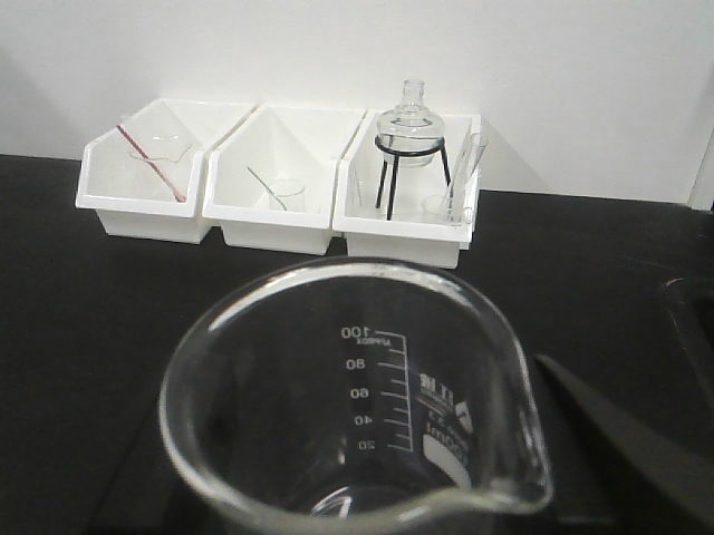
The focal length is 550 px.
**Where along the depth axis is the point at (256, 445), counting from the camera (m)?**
It's roughly 0.118m from the lens.

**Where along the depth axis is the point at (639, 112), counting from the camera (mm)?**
The point at (639, 112) sits about 717mm away.

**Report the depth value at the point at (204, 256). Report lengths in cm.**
Roughly 67.1cm from the viewpoint.

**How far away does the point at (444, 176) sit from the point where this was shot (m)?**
It's about 0.744m away.

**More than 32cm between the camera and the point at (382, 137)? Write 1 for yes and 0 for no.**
1

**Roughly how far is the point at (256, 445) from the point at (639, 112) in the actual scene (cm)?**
Best guess: 74.6cm.

